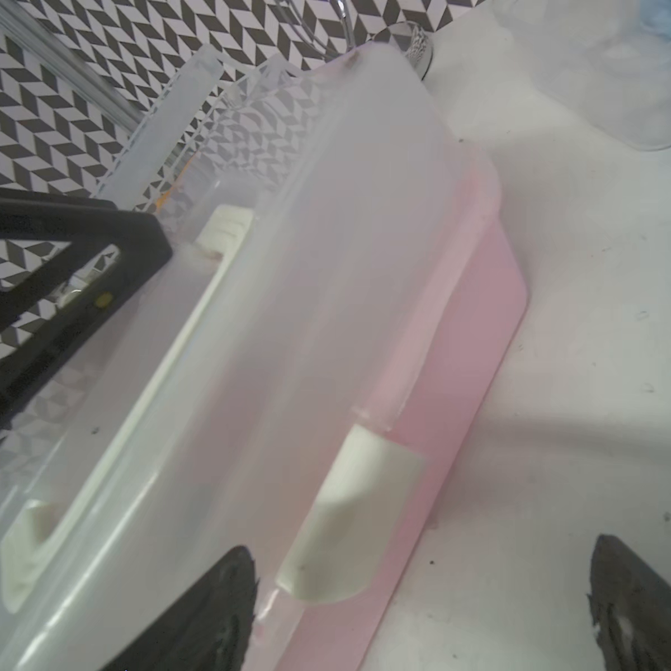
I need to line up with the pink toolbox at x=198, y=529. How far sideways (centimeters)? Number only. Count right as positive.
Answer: -5.3
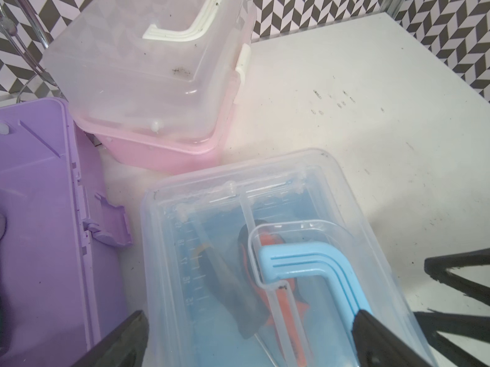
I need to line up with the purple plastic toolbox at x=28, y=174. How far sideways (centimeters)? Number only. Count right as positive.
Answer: -27.1
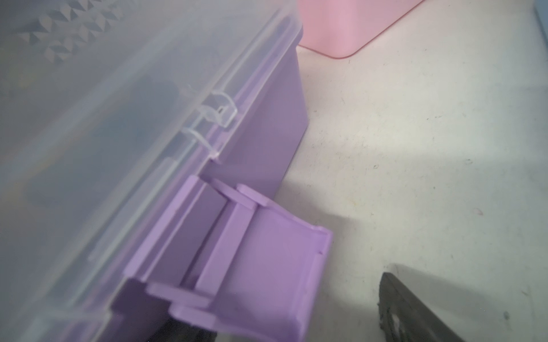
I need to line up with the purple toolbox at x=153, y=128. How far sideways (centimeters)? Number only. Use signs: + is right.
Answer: -4.6
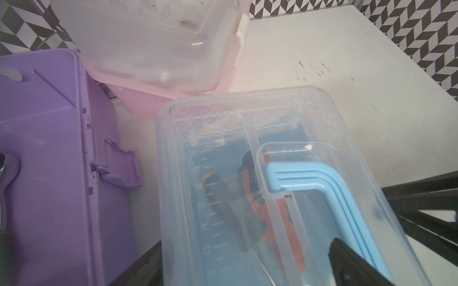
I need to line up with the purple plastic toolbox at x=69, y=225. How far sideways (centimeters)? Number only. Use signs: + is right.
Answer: -19.3
